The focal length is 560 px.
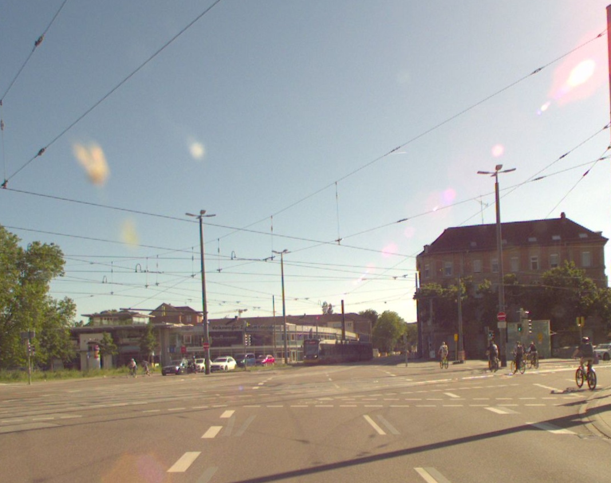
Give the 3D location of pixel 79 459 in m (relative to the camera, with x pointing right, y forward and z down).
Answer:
(-3.53, 8.04, 3.33)

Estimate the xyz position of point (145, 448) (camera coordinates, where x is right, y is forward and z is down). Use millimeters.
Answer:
(-2784, 9012, 3511)

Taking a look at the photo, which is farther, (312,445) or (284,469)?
(312,445)

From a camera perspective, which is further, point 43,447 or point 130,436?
point 130,436

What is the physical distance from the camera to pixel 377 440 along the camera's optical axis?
9485mm

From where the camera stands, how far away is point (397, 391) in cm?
1967

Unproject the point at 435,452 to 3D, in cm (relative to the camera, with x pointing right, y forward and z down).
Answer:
(203, 836, 326)

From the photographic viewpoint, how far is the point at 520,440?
946cm

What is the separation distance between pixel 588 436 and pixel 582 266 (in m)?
76.9

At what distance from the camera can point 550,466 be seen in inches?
286

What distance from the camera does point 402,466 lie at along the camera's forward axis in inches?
288

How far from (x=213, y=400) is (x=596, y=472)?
43.0 ft

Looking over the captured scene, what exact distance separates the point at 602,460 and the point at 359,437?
12.9 feet

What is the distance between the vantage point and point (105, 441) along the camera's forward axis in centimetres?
973

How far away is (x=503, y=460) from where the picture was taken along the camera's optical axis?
769 cm

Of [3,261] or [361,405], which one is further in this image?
[3,261]

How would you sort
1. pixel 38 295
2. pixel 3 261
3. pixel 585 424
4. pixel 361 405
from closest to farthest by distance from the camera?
pixel 585 424 → pixel 361 405 → pixel 3 261 → pixel 38 295

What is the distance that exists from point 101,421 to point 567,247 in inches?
3126

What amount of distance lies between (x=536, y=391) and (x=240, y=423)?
1190 centimetres

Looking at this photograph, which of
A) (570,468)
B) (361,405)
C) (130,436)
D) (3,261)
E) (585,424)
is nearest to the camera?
(570,468)

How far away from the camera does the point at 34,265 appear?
67.4 metres

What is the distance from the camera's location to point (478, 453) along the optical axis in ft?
27.1

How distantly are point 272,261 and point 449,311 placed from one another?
5315cm
